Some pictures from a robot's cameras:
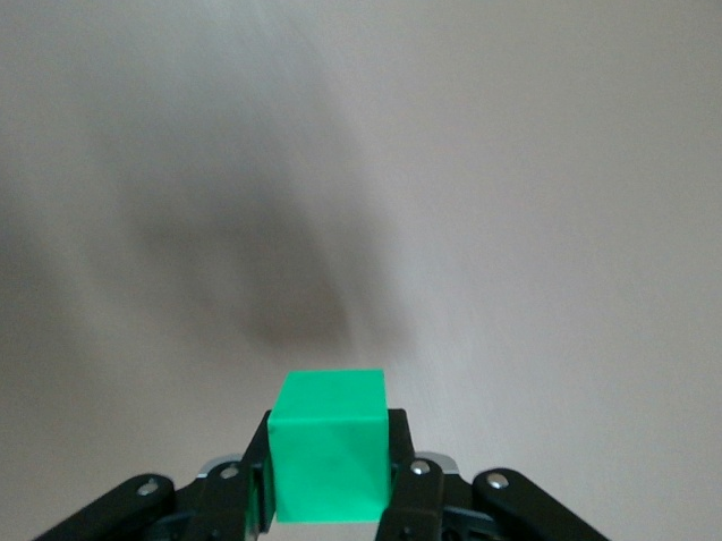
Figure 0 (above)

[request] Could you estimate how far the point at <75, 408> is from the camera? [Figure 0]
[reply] Roughly 8.7 inches.
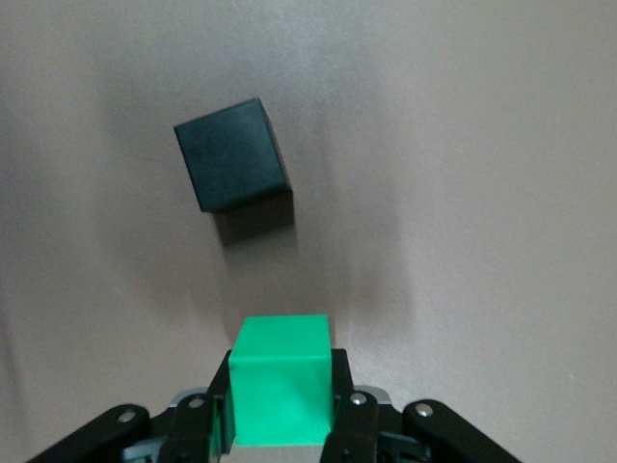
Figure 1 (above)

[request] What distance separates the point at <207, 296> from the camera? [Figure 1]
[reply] Roughly 7.0 inches.
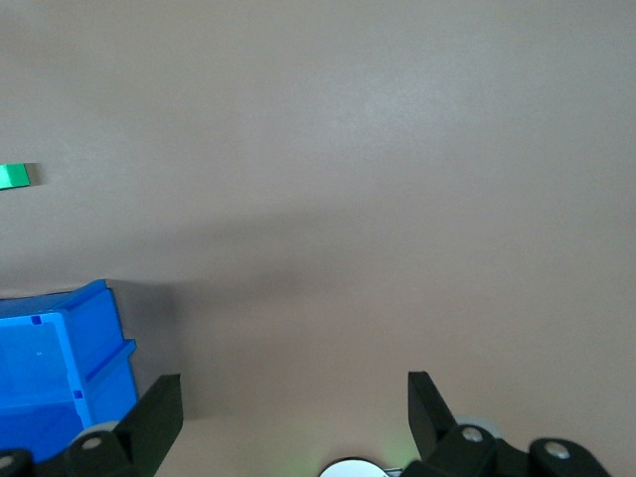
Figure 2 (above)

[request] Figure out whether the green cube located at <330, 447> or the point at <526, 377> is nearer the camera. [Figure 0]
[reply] The green cube located at <330, 447>.
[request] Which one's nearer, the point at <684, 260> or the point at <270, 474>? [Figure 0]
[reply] The point at <270, 474>.
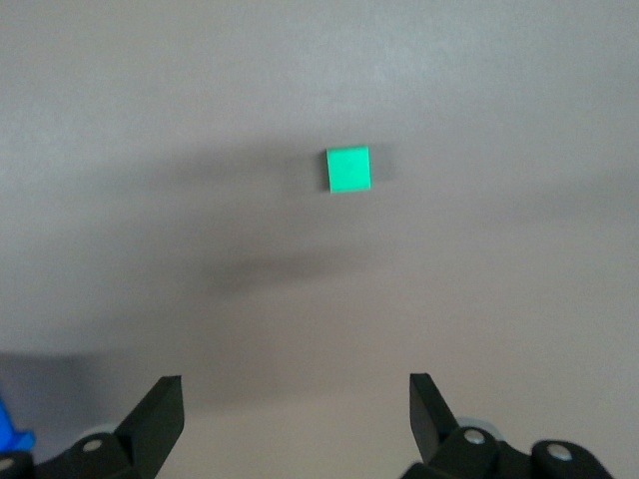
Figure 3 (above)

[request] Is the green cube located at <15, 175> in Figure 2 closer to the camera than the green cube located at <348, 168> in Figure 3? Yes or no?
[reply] No.
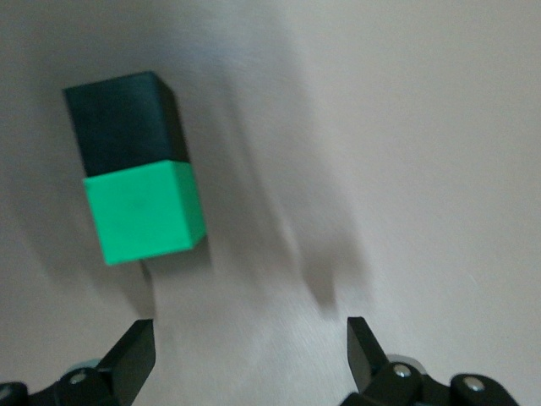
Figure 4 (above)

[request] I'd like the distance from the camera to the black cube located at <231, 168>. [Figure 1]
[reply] Roughly 5.4 inches.
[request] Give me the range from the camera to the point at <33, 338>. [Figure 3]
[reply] Roughly 16.8 inches.
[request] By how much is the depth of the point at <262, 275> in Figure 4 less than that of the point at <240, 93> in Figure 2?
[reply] 16.5 inches.
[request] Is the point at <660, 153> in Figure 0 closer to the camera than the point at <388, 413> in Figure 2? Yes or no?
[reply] Yes.
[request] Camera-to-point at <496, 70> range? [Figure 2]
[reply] Roughly 22.1 inches.
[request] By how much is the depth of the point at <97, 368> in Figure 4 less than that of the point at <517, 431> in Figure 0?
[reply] 4.6 inches.
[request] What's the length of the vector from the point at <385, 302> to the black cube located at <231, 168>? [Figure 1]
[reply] Roughly 3.7 inches.
